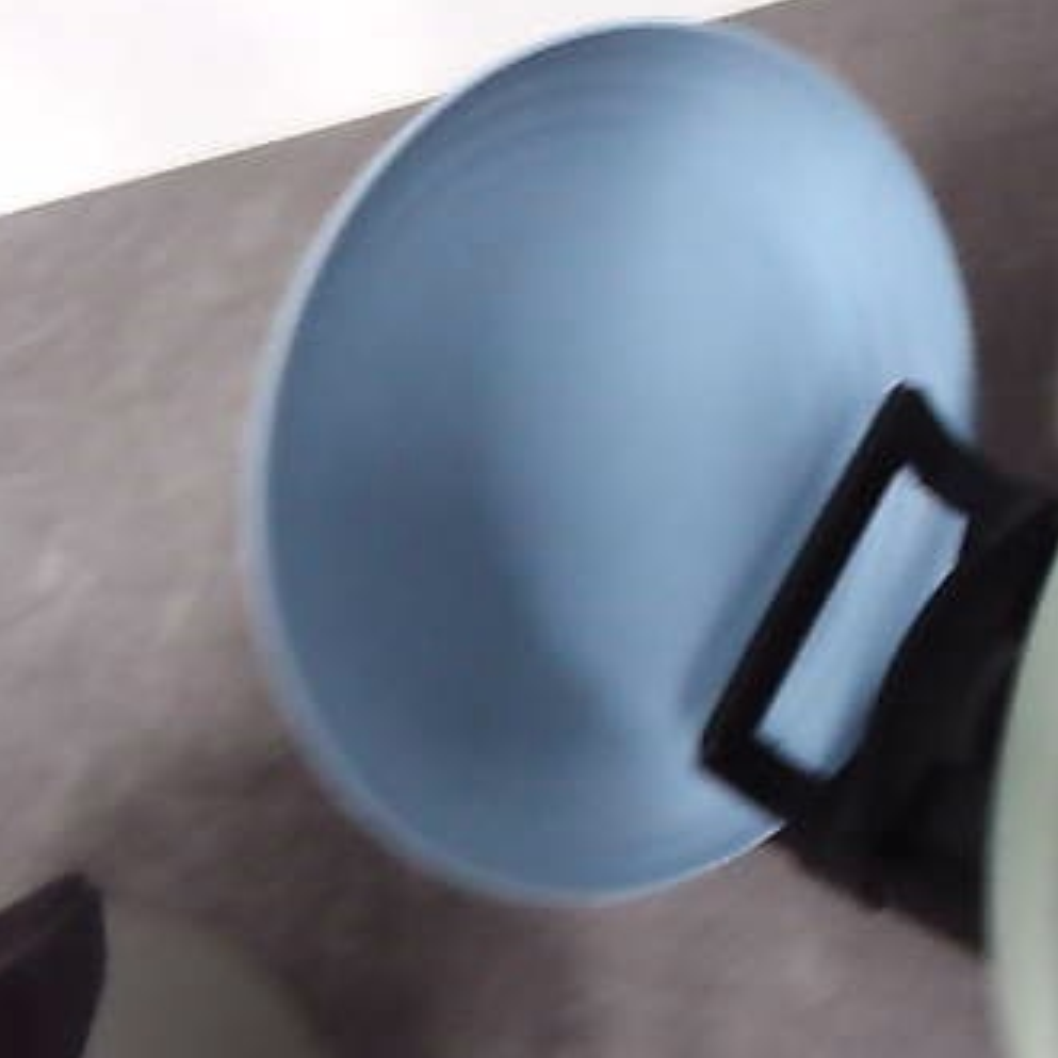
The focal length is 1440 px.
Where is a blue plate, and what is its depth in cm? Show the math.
Location: (599, 327)
Edges: (394, 843), (778, 49)
Size in the image = √((778 - 394)² + (843 - 49)²) = 882 px
Physical size ≈ 19.7 cm
Depth = focal length × physical size / size in the image = 1440 × 19.7 / 882 = 32.2 cm
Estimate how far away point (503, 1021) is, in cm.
41.3
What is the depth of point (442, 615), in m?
0.327
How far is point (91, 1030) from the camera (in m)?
0.113
